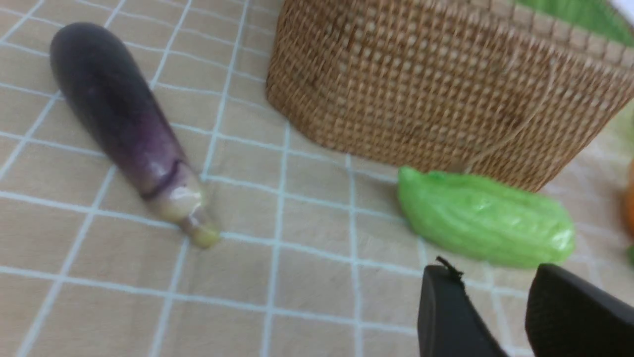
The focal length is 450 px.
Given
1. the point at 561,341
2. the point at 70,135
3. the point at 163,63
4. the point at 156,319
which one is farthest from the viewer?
the point at 163,63

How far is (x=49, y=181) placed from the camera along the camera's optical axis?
0.809ft

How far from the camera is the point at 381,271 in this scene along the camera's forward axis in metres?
0.284

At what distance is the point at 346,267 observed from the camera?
0.905 ft

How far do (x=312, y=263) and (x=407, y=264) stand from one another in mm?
69

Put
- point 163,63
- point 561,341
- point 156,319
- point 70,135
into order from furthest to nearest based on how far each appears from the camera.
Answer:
point 163,63
point 70,135
point 156,319
point 561,341

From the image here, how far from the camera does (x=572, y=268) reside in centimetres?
35.7

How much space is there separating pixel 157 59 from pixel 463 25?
0.238 m

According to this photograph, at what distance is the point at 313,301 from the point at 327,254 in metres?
0.036

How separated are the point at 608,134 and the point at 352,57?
18.39 inches

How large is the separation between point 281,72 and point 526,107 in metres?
0.171

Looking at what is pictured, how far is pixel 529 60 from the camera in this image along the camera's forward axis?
27.1 cm

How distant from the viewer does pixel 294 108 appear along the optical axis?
1.083ft

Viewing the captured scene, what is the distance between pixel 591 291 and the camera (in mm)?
99

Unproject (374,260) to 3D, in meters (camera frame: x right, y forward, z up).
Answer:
(0.035, 0.288, -0.049)

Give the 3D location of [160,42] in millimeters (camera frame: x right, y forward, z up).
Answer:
(-136, 380, 120)

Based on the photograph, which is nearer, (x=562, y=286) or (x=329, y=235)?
(x=562, y=286)

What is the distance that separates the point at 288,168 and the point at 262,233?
65 mm

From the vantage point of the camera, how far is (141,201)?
0.257m

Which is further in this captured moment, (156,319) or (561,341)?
(156,319)

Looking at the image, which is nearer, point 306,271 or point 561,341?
point 561,341

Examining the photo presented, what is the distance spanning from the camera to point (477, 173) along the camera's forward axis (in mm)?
333

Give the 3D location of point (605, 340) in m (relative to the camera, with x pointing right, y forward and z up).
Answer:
(0.055, 0.087, -0.030)
